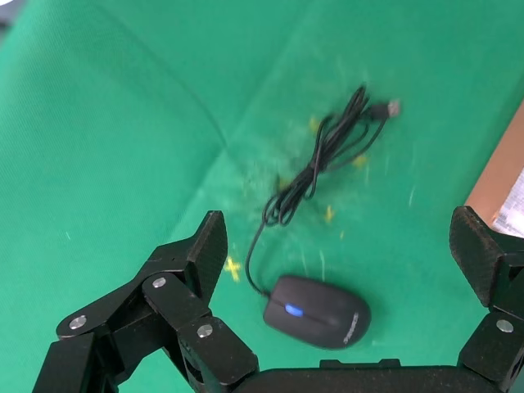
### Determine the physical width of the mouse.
Best guess: 58 mm.

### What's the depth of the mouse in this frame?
332 mm or so.

